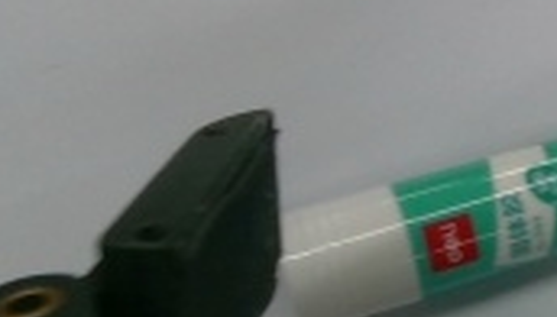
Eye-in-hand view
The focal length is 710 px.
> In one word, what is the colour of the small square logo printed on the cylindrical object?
Red
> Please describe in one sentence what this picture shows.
The picture shows a dark gripper part in front of a white and green cylindrical tube with printed markings, lying on a plain, pale surface.
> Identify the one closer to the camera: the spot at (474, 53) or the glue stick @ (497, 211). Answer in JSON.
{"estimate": "glue stick @ (497, 211)"}
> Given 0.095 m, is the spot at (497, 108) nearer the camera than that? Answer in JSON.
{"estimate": false}
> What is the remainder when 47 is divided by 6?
The remainder is 5.
